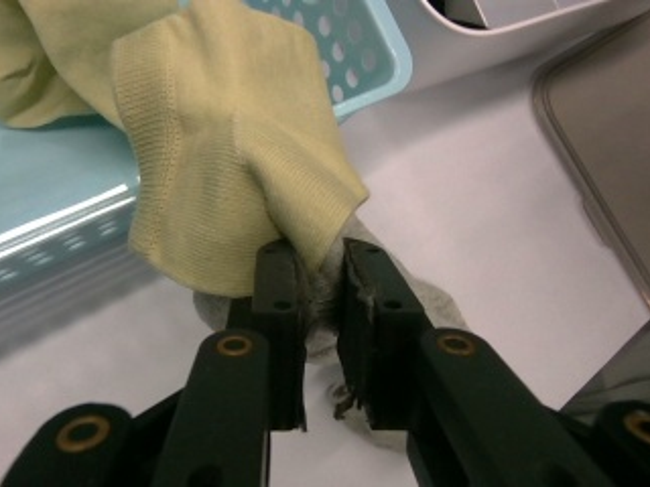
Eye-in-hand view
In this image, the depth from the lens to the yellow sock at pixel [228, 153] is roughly 95 millimetres.
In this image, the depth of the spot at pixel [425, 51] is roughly 245 millimetres.
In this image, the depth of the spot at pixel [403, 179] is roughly 291 millimetres.
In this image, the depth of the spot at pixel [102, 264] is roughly 213 millimetres.
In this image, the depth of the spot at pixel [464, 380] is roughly 64 millimetres.
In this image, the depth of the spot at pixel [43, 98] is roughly 205 millimetres.
